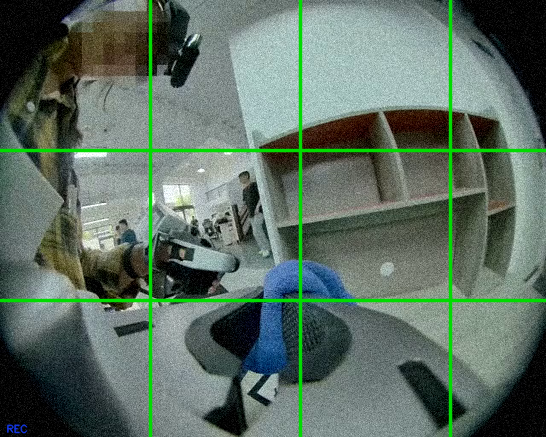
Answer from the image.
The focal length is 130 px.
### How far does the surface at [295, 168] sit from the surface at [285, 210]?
14.4 cm

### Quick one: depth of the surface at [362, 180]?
33.1 cm

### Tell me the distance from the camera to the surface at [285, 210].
40.4 cm

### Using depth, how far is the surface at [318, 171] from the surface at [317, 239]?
21.8 cm

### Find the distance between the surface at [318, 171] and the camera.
37.7 cm

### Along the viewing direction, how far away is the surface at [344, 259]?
38.9 cm

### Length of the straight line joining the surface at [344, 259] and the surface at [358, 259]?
4.9 cm

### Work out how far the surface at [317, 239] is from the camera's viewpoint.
41.1 cm

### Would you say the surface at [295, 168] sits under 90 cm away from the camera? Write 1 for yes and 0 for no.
1

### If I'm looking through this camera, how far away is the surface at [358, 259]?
37.0 cm

